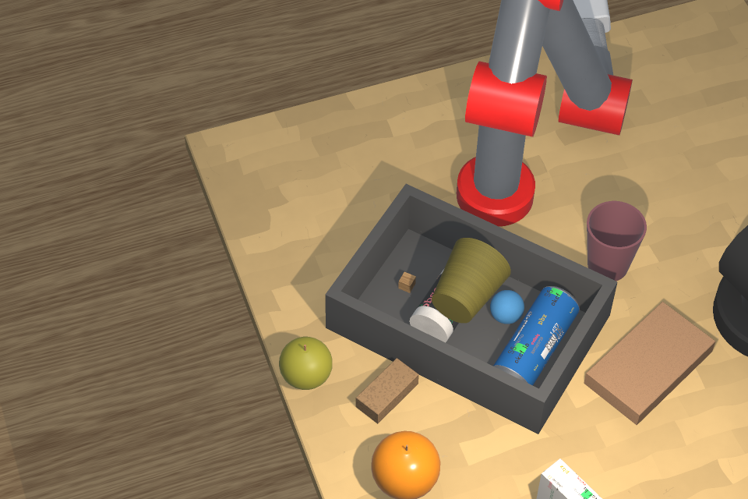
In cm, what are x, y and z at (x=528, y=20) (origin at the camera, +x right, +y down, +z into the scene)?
(18.6, -27.5, 202.2)

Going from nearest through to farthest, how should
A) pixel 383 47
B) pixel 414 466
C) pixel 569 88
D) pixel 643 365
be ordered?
pixel 414 466
pixel 643 365
pixel 569 88
pixel 383 47

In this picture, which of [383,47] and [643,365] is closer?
[643,365]

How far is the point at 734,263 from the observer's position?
2044 mm

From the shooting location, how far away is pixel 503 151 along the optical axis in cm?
211.5

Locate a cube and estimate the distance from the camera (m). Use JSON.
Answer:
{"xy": [407, 282], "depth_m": 2.134}

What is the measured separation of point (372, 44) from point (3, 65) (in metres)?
0.789

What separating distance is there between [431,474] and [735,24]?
891mm

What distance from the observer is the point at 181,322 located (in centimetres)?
321.0

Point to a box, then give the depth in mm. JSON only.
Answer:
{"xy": [649, 362], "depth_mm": 2061}

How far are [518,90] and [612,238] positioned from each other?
26.0cm

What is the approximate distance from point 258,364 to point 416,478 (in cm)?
126.2

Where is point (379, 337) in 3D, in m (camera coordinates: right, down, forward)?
(0.007, 0.107, 2.061)

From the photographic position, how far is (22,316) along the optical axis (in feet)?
10.543

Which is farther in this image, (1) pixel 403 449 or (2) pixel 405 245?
(2) pixel 405 245

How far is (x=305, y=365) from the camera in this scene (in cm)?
201.8

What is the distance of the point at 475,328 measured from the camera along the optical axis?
2.115 m

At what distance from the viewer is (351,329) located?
2.084 metres

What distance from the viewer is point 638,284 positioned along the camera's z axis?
7.089ft
